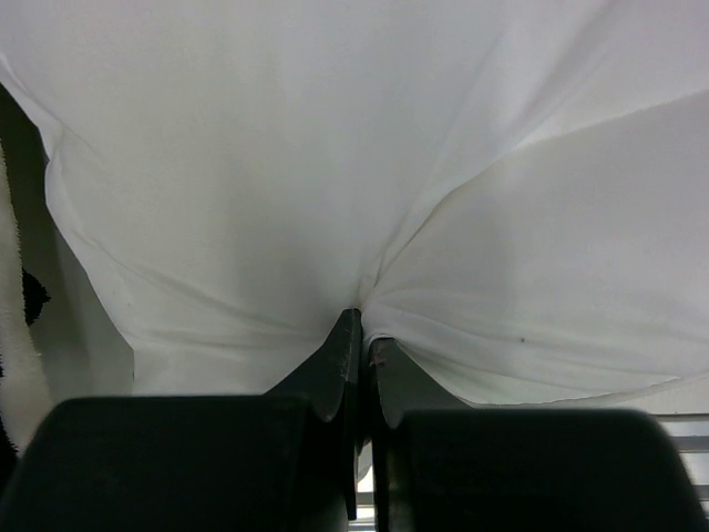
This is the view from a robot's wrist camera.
Between pixel x=442, y=37 and pixel x=561, y=315, which is nearer the lens? pixel x=442, y=37
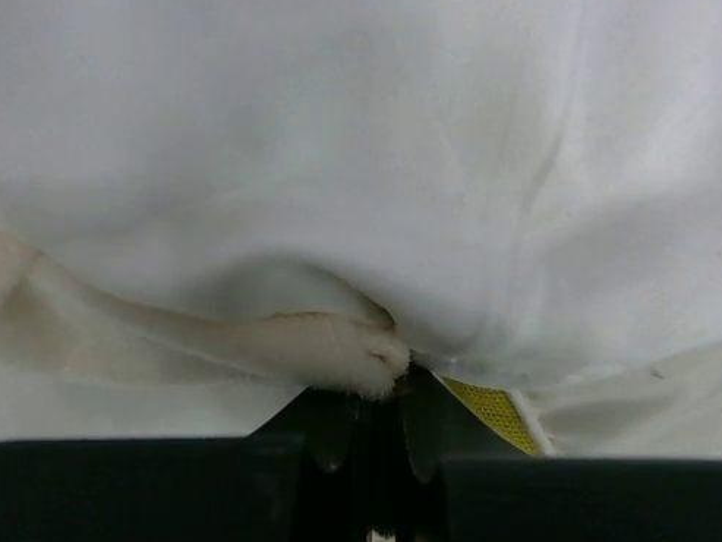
Between pixel x=117, y=402 and pixel x=62, y=533, which is nearer the lens? pixel x=62, y=533
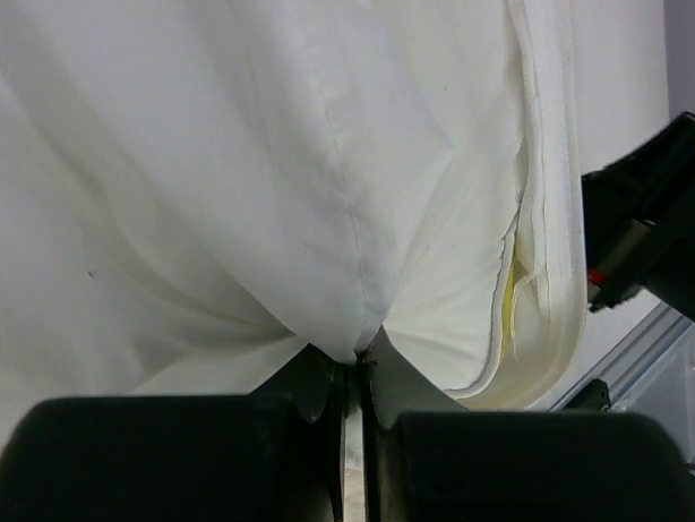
Between pixel x=277, y=503 and pixel x=319, y=488, which is nearer the lens? pixel x=277, y=503
